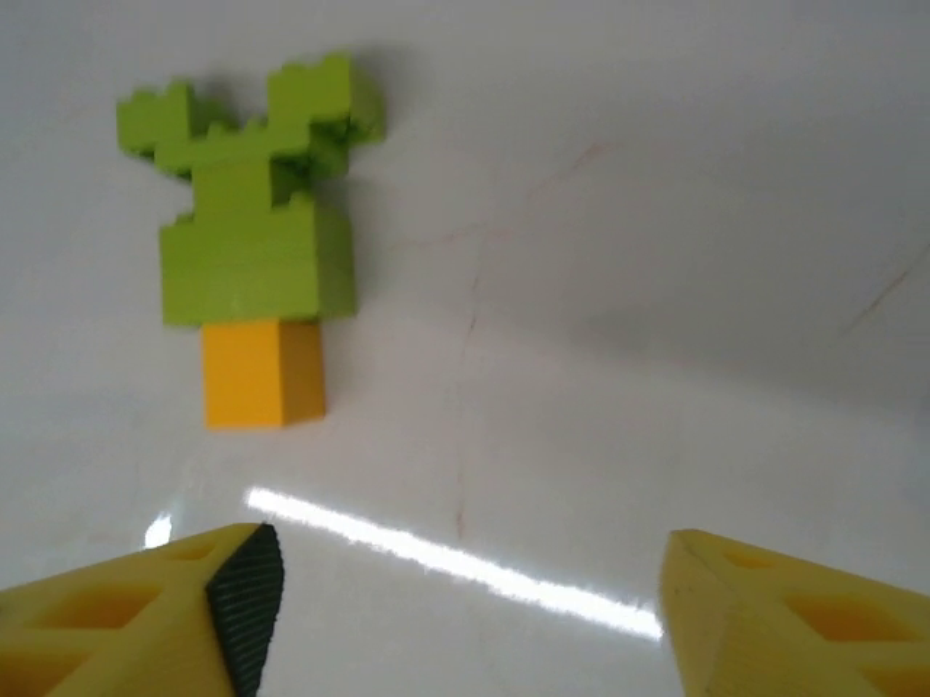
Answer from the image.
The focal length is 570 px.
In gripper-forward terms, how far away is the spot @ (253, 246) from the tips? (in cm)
12.0 centimetres

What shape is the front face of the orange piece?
Roughly rectangular

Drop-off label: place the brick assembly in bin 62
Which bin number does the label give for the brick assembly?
Bin 62

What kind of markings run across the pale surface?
Thin reddish-brown veins or streaks

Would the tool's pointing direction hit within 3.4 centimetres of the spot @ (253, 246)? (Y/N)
N

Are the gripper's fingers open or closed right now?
Open

